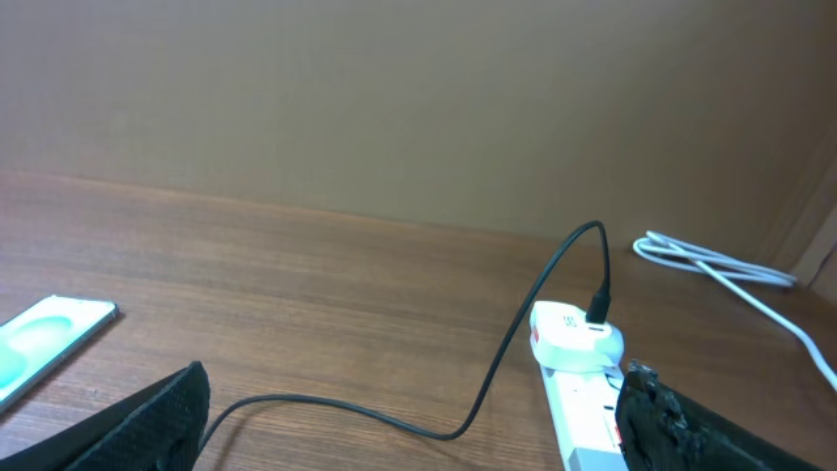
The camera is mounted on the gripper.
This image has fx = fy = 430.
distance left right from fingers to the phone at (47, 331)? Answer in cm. left: 29.8 cm
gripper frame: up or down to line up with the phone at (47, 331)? down
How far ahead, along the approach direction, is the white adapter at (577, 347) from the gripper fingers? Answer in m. 0.194 m
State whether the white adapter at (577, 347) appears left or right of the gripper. right
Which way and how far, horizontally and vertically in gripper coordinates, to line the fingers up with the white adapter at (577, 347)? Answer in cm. right: 12.7 cm, down: 14.7 cm
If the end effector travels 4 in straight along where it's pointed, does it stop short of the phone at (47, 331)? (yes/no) yes
